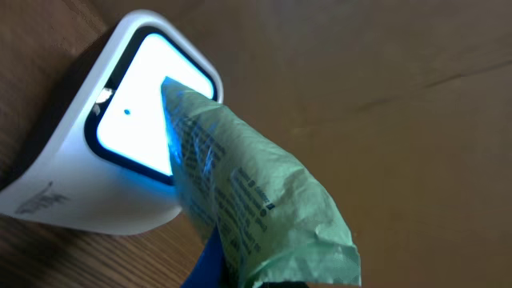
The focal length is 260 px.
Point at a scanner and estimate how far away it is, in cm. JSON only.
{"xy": [65, 184], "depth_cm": 12.5}
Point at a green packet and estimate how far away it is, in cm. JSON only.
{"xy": [256, 209], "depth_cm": 7.2}
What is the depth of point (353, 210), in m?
0.326
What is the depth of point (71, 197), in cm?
13.2
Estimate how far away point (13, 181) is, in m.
0.121
